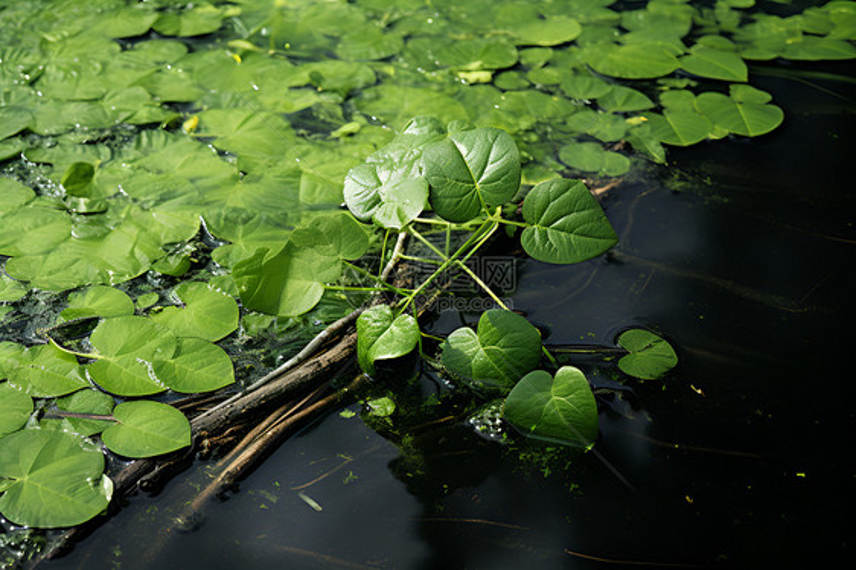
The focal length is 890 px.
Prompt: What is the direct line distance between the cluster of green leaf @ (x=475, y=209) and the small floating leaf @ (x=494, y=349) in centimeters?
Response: 12.4cm.

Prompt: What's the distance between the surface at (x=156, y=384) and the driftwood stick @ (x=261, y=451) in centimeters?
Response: 11.0cm.

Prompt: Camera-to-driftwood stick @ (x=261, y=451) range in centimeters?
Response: 68.6cm.

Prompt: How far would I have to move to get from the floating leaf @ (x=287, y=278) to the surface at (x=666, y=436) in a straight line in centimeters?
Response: 33.6cm.

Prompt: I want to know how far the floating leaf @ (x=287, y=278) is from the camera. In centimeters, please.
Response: 75.4cm.

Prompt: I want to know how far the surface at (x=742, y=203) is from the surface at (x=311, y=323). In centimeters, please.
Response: 45.3cm.

